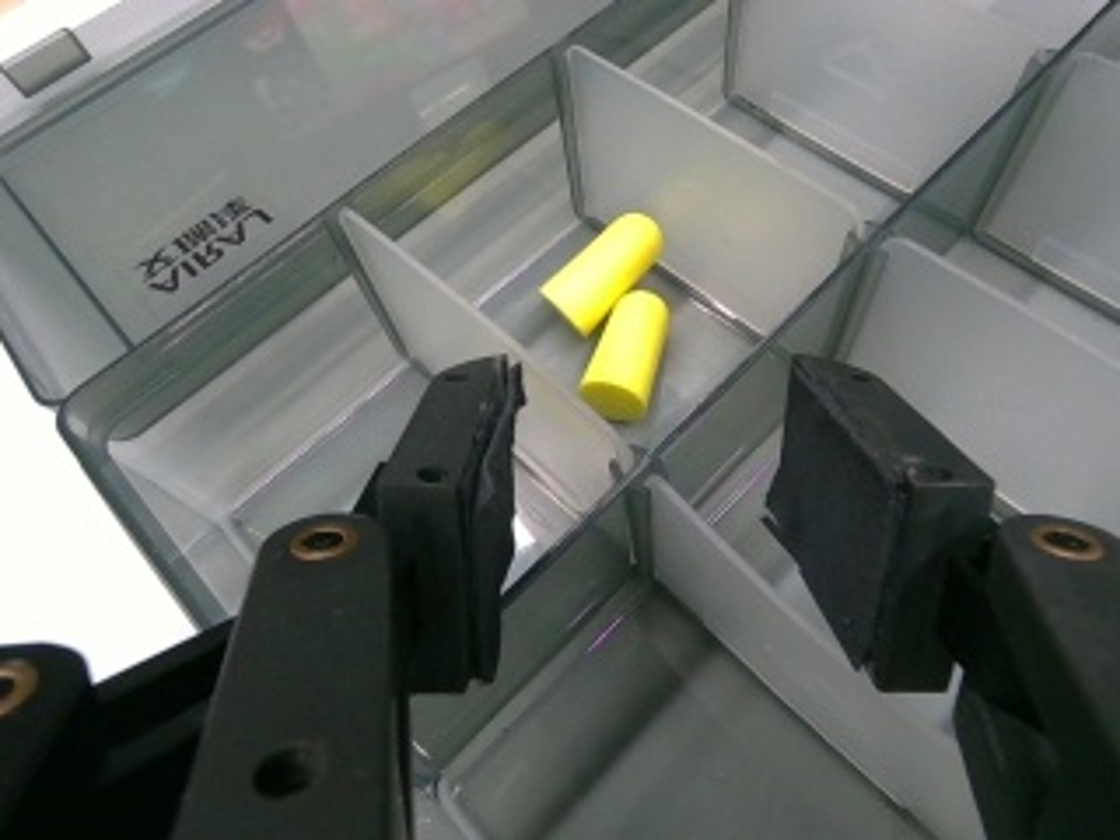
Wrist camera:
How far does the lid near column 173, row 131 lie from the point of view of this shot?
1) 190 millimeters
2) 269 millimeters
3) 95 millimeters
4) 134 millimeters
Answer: 1) 190 millimeters
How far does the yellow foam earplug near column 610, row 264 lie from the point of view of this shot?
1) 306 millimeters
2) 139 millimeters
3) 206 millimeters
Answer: 2) 139 millimeters
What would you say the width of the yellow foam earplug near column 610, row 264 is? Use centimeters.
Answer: 1.0 centimeters
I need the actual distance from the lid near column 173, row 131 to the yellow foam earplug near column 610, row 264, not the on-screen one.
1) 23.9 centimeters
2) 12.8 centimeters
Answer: 2) 12.8 centimeters
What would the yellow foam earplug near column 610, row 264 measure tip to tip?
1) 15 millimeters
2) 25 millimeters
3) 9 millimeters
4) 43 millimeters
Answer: 2) 25 millimeters
